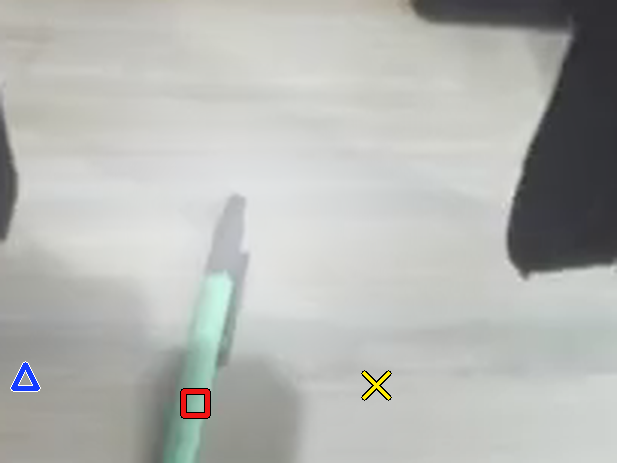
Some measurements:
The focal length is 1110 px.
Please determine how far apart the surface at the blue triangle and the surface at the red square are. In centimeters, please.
about 5.8cm
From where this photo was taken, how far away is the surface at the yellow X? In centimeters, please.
about 39.7cm
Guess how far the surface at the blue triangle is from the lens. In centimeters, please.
about 36.7cm
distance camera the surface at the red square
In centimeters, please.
about 37.3cm
